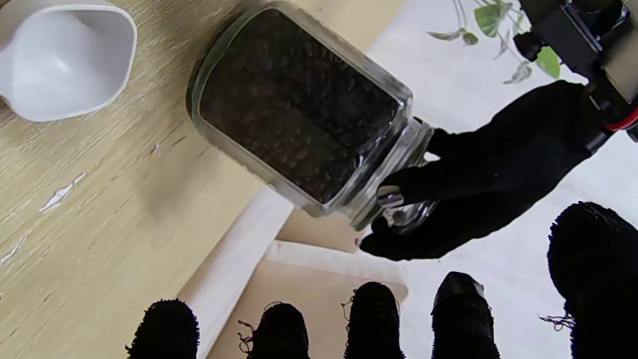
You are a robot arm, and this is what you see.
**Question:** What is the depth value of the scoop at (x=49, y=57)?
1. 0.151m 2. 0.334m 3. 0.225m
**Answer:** 1. 0.151m

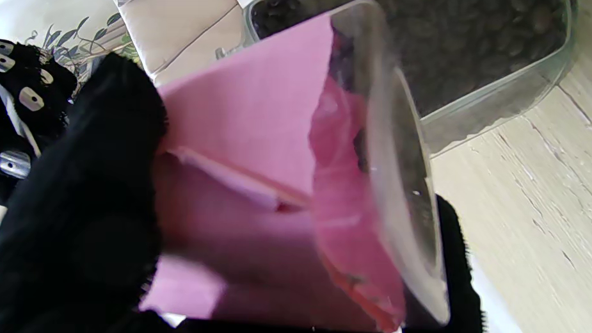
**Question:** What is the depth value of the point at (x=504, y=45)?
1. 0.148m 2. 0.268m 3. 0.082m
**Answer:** 1. 0.148m

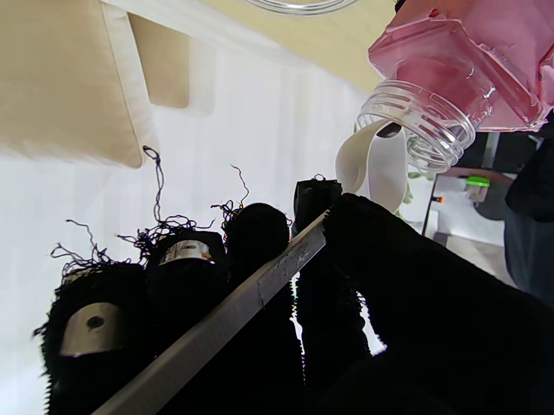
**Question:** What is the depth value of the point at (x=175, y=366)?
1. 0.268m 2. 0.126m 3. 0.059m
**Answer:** 3. 0.059m

